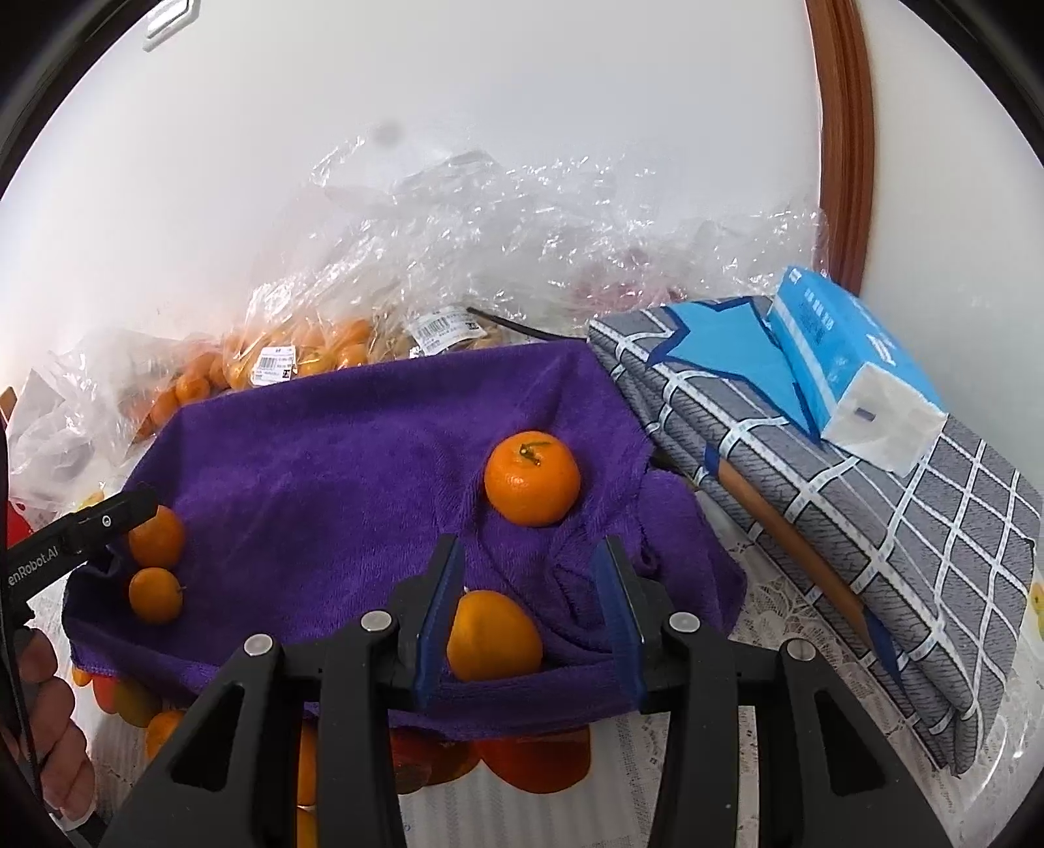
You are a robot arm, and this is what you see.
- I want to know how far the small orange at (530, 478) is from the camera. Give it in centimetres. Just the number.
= 16.4
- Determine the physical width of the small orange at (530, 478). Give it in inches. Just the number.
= 1.7
